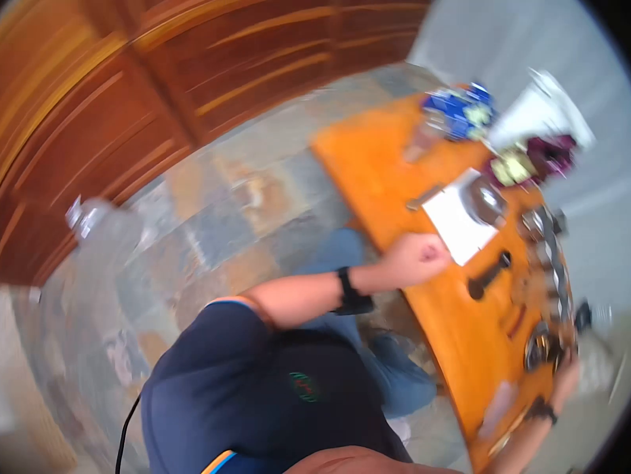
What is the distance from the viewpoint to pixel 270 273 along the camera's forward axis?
3.650ft

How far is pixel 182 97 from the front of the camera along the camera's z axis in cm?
87.9

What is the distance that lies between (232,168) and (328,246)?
66.9cm

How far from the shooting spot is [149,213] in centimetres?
107.1

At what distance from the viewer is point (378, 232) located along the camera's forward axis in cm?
42.8

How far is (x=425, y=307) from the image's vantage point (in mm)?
405

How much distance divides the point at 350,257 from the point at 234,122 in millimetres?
965

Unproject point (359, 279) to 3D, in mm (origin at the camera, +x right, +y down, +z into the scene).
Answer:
(68, 64, 362)

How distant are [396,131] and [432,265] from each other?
282 mm

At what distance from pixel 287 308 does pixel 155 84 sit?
1.058 m

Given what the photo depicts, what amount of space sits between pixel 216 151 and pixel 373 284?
1.129 metres

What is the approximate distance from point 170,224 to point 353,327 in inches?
40.56

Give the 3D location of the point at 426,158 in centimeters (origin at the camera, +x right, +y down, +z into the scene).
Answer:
(23.0, -15.8, 44.4)

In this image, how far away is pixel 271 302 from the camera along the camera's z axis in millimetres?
361

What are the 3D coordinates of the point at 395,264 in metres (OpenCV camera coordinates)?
(0.124, 0.041, 0.362)

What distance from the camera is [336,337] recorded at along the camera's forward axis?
50.2 cm

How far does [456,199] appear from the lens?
414 mm

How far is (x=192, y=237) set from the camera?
111.6 cm
